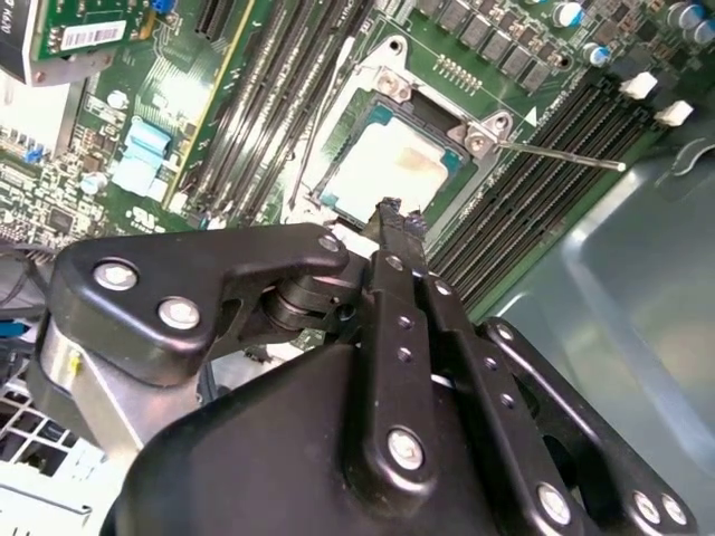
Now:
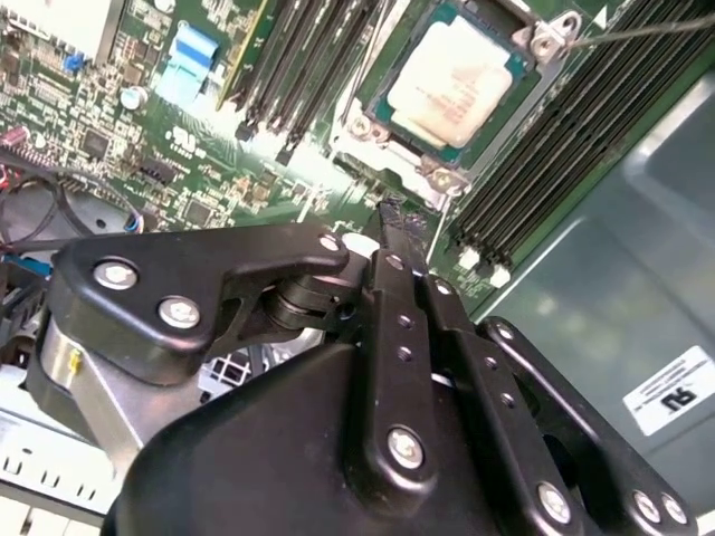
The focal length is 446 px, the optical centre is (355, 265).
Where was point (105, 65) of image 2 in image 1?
[66, 153]
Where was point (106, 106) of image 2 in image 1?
[69, 188]
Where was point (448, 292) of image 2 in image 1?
on the gripper
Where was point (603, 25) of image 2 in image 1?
[534, 123]
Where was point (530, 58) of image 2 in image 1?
[465, 153]
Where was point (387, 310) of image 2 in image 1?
on the gripper
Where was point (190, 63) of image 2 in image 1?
[145, 153]
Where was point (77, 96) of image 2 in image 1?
[41, 179]
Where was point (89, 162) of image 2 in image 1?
[56, 236]
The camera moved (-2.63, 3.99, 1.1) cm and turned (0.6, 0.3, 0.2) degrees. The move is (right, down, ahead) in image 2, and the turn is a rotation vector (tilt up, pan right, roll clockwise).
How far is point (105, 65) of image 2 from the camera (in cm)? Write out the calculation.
Same point in image 1: (66, 153)
Lens distortion: small
Corrected for the turn = (66, 153) rotated by (-0.6, -0.3, -0.2) degrees = (63, 159)
Shift in y = 159 - 65 = 94 px
Pixels from centre = 159 - 265 = -106 px
Depth = (focal length * move down - pixels from centre * move ahead) / shift = (446 * 3.99 - (-106) * 1.1) / 94 = (1779.54 - (-116.6)) / 94 = 1896.14 / 94 = 20.2 cm
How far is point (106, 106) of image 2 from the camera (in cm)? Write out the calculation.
Same point in image 1: (69, 188)
Lens distortion: small
Corrected for the turn = (69, 188) rotated by (-0.6, -0.3, -0.2) degrees = (66, 194)
Shift in y = 194 - 106 = 88 px
Pixels from centre = 194 - 265 = -71 px
Depth = (focal length * move down - pixels from centre * move ahead) / shift = (446 * 3.99 - (-71) * 1.1) / 88 = (1779.54 - (-78.1)) / 88 = 1857.64 / 88 = 21.1 cm
